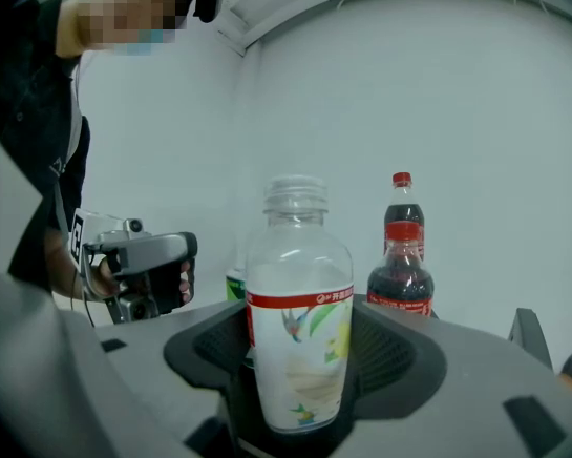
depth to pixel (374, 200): 0.492 m
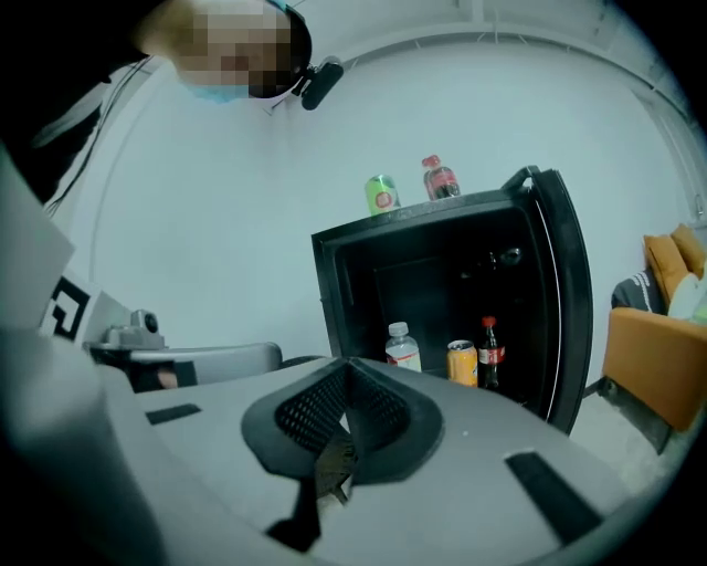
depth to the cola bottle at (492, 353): 0.258 m
